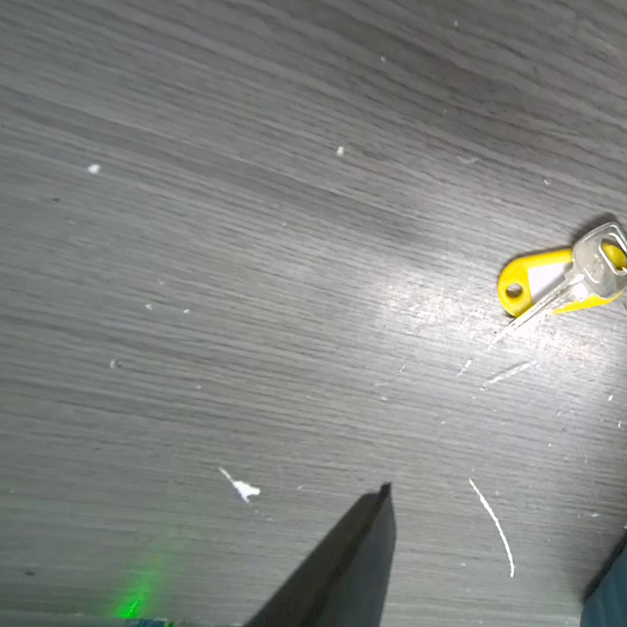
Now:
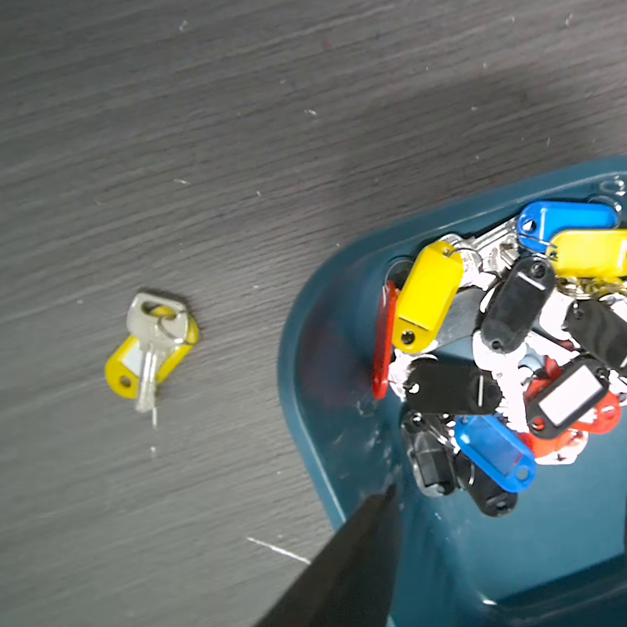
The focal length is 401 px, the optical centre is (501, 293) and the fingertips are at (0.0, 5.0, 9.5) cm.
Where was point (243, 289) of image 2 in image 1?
out of view
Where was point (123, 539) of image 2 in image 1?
[358, 422]
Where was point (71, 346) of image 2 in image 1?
[492, 219]
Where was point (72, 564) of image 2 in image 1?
[284, 417]
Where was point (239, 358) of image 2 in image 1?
[619, 335]
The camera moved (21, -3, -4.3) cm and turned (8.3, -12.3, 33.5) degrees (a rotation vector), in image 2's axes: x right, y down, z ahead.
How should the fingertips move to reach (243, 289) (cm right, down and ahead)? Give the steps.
Match in image 1: out of view, so can't triangulate
Depth ≈ 18.2 cm
Right of the camera = (x - centre x) · depth / focal length = (243 - 501) · 18.2 / 401 = -11.7 cm
Down from the camera = (y - centre y) · depth / focal length = (289 - 293) · 18.2 / 401 = -0.2 cm
Offset = (right, down, depth) - fingertips = (-11.7, -0.2, 18.2) - (0.0, 5.0, 9.5) = (-11.7, -5.2, 8.7) cm
If I closed now, would that point be between the fingertips? no
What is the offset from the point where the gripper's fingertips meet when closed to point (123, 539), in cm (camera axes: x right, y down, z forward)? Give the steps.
Match in image 1: (358, 422)
Lens distortion: small
Without the rotation = (358, 422) rotated by (-8.3, 12.3, -33.5) degrees = (552, 518)
Shift in x = 552 - 123 = 429 px
Pixels from centre = 552 - 501 = 51 px
Depth = (focal length · move right - pixels from centre · move ahead) / shift = (401 · 21 - 51 · (-4.3)) / 429 = (8421 - (-219.3)) / 429 = 8640.3 / 429 = 20.1 cm
Right of the camera ≈ -19.0 cm
Down from the camera ≈ 11.6 cm
Offset = (right, down, depth) - fingertips = (-19.0, 11.6, 20.1) - (0.0, 5.0, 9.5) = (-19.0, 6.6, 10.6) cm
If I closed now, would that point be between the fingertips? no
